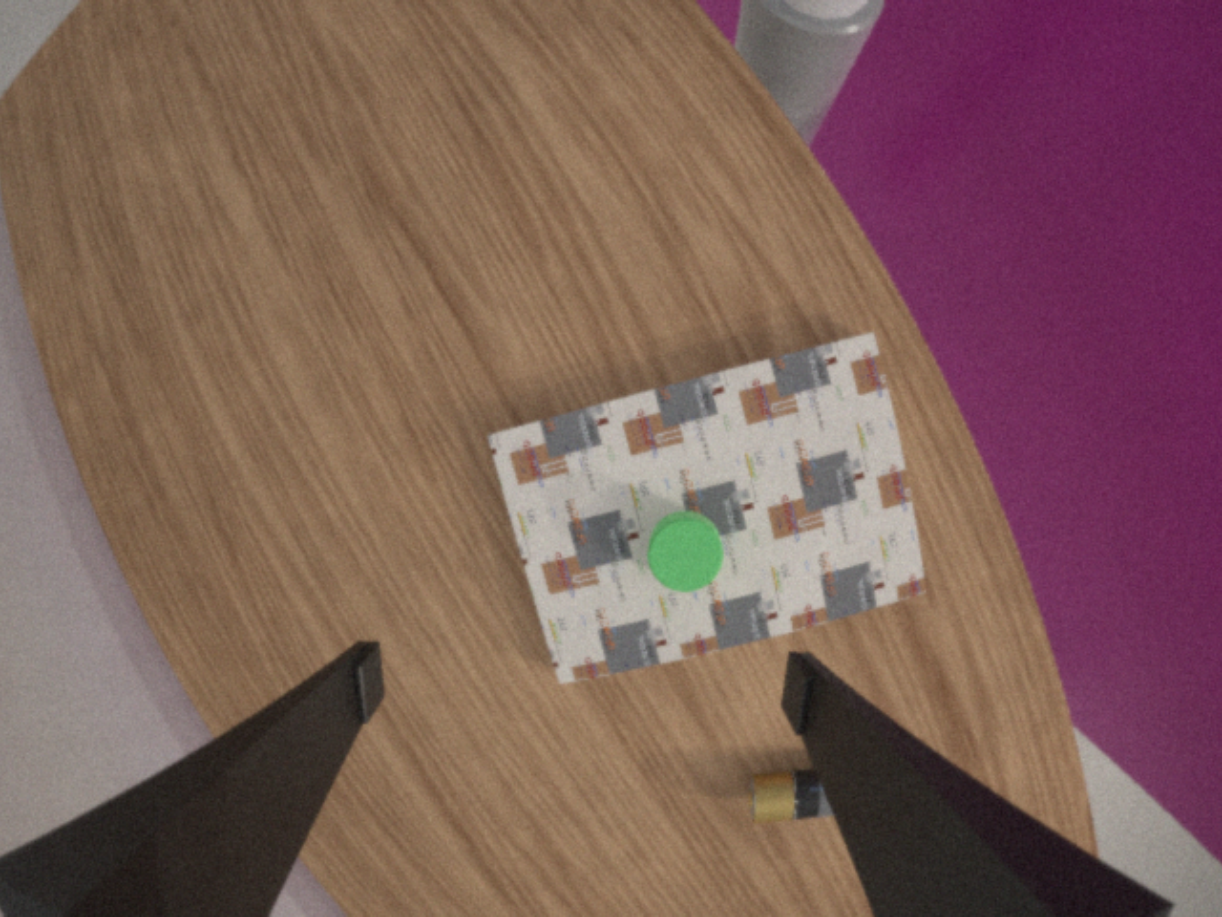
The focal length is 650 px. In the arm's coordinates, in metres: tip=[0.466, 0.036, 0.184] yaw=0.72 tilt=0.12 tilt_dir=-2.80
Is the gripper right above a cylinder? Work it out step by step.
Cylinder: pixel (684, 551)
Going straight down, the gripper lands at: (633, 516)
Gap right in the image ≈ 0.028 m
Gap up in the image ≈ -0.012 m
Image right, in the arm's axes = (cos(yaw), sin(yaw)) = (cos(0.72), sin(0.72)) = (0.752, 0.659)
Image up, in the arm's axes = (-sin(yaw), cos(yaw)) = (-0.659, 0.752)
Move = gap right × image right + gap up × image up = 0.028 × (0.752, 0.659) + (-0.012) × (-0.659, 0.752) = (0.029, 0.009) m
New position = tip + move = (0.466, 0.036) + (0.029, 0.009) = (0.495, 0.045) m
Length of the move = √(0.029² + 0.009²) = 0.030 m
Lined up (within 0.02 m)? 0.030 ≥ 0.02, so no
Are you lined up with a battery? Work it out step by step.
Battery: pixel (787, 797)
Going straight down, the gripper lands at: (633, 516)
Gap right in the image ≈ 0.103 m
Gap up in the image ≈ -0.172 m
Image right, in the arm's axes = (cos(yaw), sin(yaw)) = (cos(0.72), sin(0.72)) = (0.752, 0.659)
Image up, in the arm's axes = (-sin(yaw), cos(yaw)) = (-0.659, 0.752)
Move = gap right × image right + gap up × image up = 0.103 × (0.752, 0.659) + (-0.172) × (-0.659, 0.752) = (0.191, -0.061) m
New position = tip + move = (0.466, 0.036) + (0.191, -0.061) = (0.657, -0.025) m
Length of the move = √(0.191² + (-0.061)²) = 0.201 m
Lined up (within 0.02 m)? 0.201 ≥ 0.02, so no
